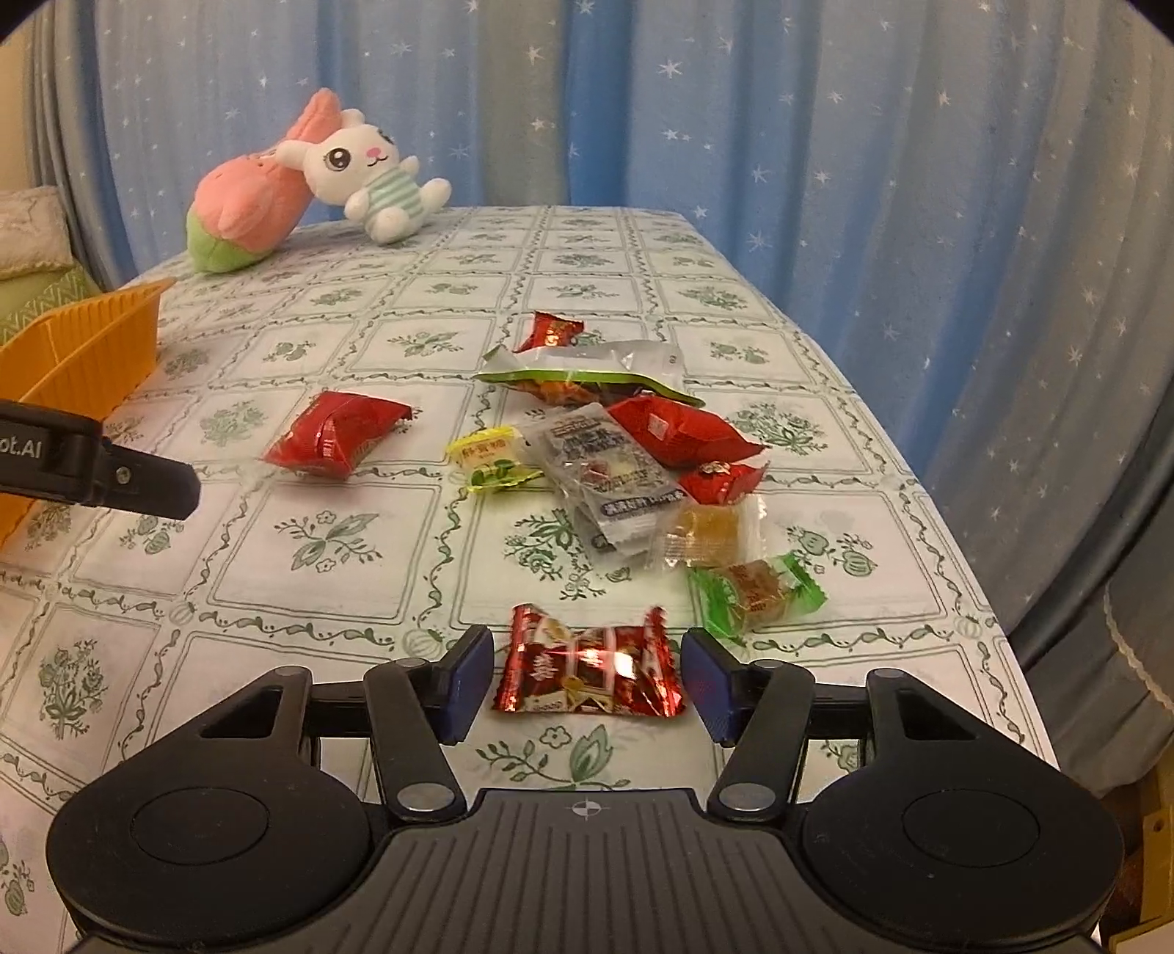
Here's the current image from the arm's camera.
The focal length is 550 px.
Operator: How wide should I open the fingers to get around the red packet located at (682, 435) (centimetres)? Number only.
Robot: 2.7
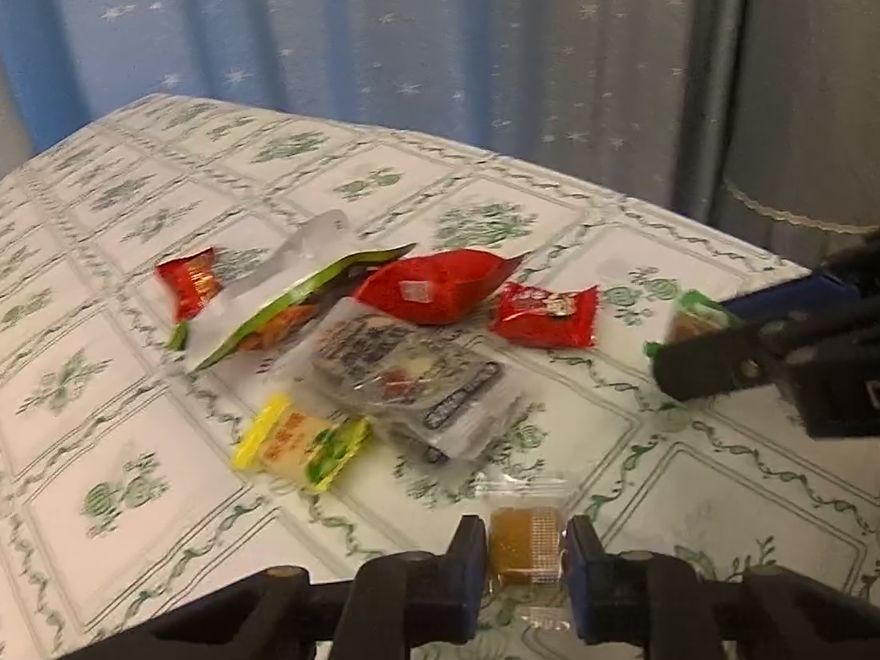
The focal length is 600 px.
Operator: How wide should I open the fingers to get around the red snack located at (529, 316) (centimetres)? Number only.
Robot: 2.1
